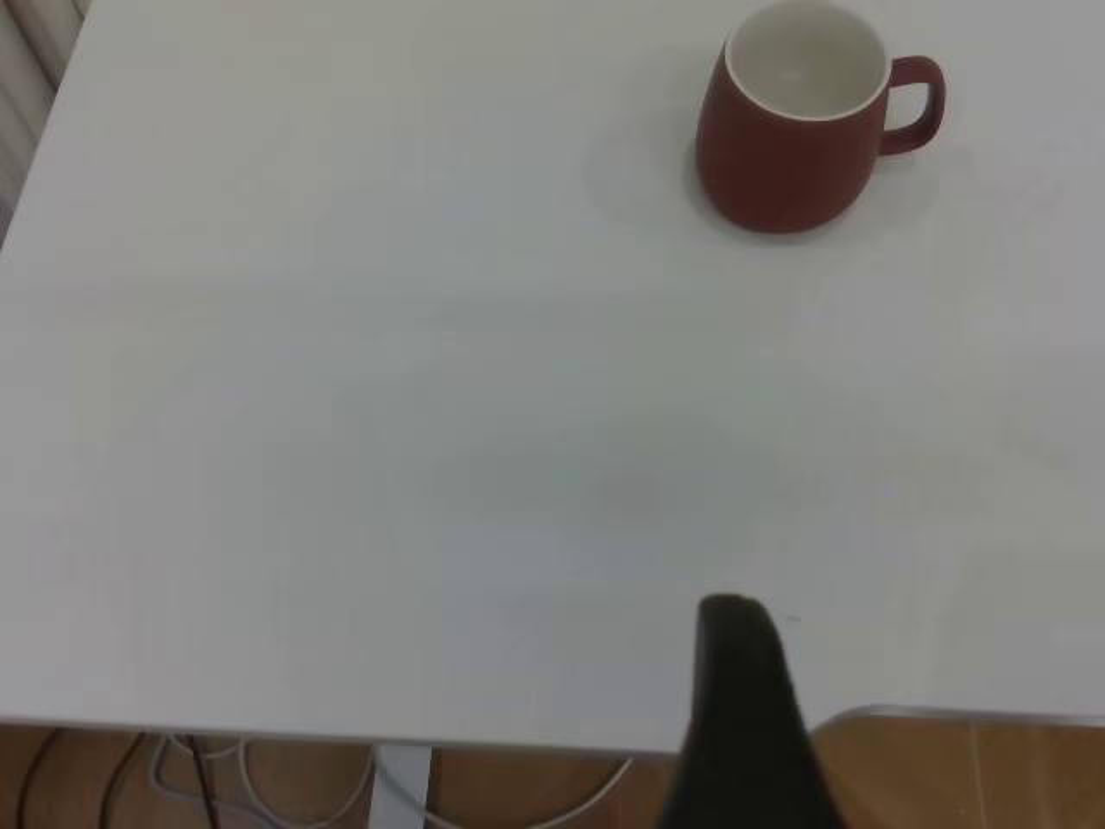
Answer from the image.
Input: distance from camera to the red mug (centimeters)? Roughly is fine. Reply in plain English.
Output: The camera is 49 cm from the red mug.
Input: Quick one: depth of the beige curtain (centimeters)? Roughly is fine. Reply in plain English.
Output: Close to 66 cm.
